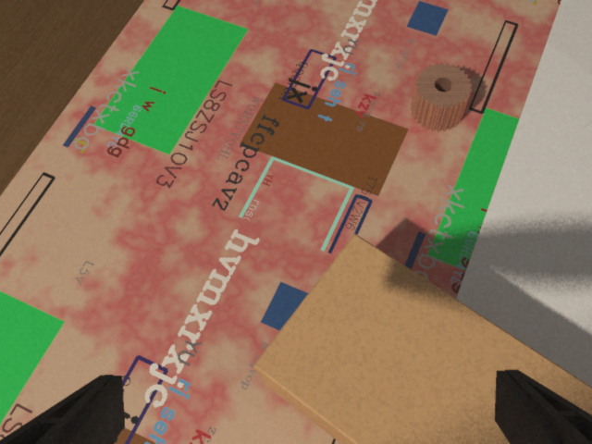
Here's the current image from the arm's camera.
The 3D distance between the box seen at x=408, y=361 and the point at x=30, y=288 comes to 7 inches.
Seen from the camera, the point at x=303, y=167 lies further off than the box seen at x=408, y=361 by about 3 inches.
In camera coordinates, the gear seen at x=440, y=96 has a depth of 12 inches.
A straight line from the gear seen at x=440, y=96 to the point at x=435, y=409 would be 6 inches long.
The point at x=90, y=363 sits 11 inches from the camera.
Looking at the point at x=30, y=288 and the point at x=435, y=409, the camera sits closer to the point at x=435, y=409.
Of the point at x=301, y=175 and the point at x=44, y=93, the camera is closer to the point at x=301, y=175.
